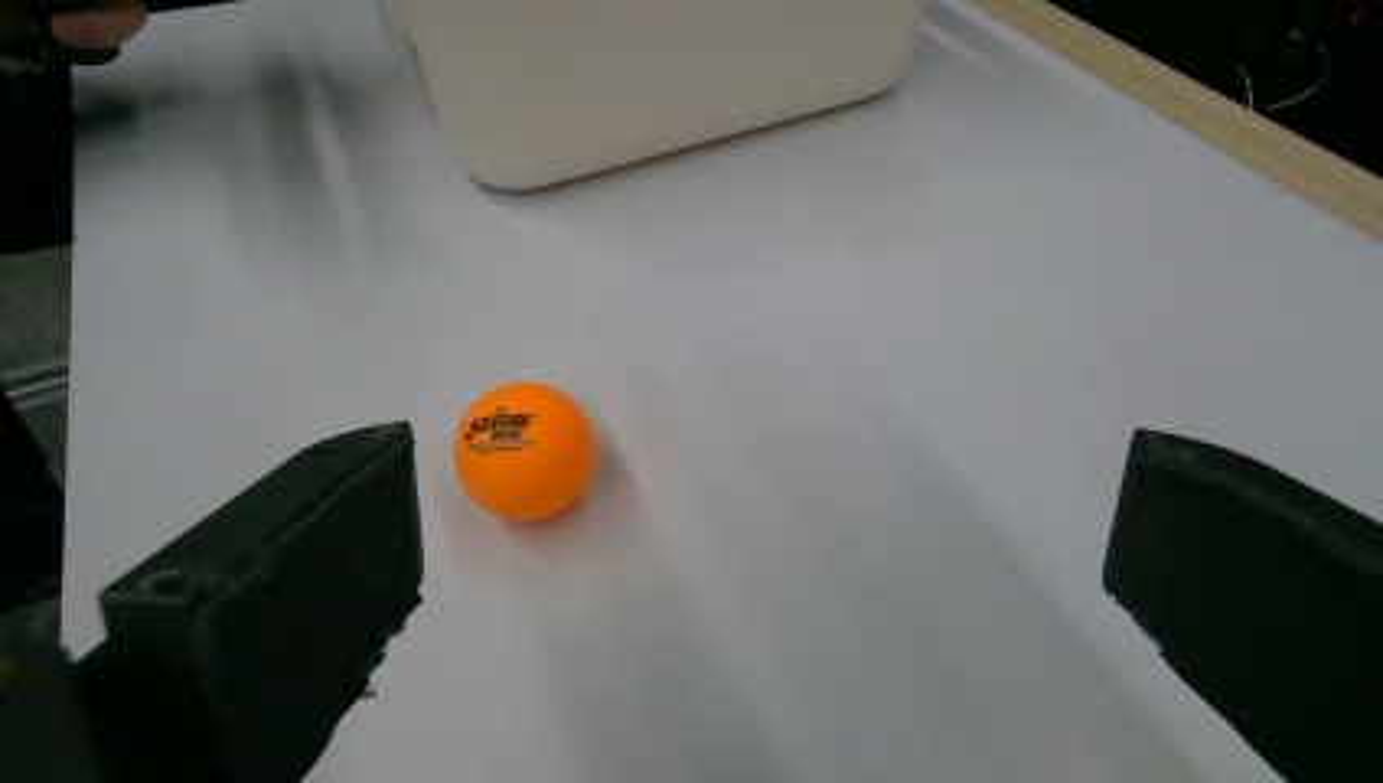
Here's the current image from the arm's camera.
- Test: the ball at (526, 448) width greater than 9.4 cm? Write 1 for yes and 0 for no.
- 0
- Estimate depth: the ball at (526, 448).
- 18.9 cm.
